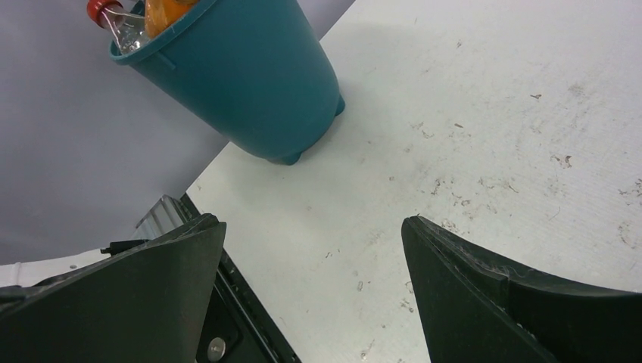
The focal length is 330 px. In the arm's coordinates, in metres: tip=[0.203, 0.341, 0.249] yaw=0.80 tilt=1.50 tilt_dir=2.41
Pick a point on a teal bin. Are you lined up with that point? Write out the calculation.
Teal bin: pixel (237, 60)
Where the gripper would land if lowered straight down: (438, 323)
Offset right in the image ≈ -0.112 m
Offset up in the image ≈ 0.236 m
Image right, in the arm's axes = (cos(yaw), sin(yaw)) = (cos(0.80), sin(0.80)) = (0.697, 0.717)
Image up, in the arm's axes = (-sin(yaw), cos(yaw)) = (-0.717, 0.697)
Move = offset right * image right + offset up * image up = -0.112 * (0.697, 0.717) + 0.236 * (-0.717, 0.697) = (-0.247, 0.084) m
Goal = tip + move = (0.203, 0.341) + (-0.247, 0.084) = (-0.044, 0.425) m
Length of the move = sqrt((-0.247)^2 + 0.084^2) = 0.261 m
Lined up (within 0.02 m)? 0.261 >= 0.02, so no
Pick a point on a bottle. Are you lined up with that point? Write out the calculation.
Bottle: pixel (112, 18)
Where the gripper would land if lowered straight down: (438, 323)
Offset right in the image ≈ -0.243 m
Offset up in the image ≈ 0.306 m
Image right, in the arm's axes = (cos(yaw), sin(yaw)) = (cos(0.80), sin(0.80)) = (0.697, 0.717)
Image up, in the arm's axes = (-sin(yaw), cos(yaw)) = (-0.717, 0.697)
Move = offset right * image right + offset up * image up = -0.243 * (0.697, 0.717) + 0.306 * (-0.717, 0.697) = (-0.389, 0.039) m
Goal = tip + move = (0.203, 0.341) + (-0.389, 0.039) = (-0.186, 0.380) m
Length of the move = sqrt((-0.389)^2 + 0.039^2) = 0.391 m
Lined up (within 0.02 m)? 0.391 >= 0.02, so no
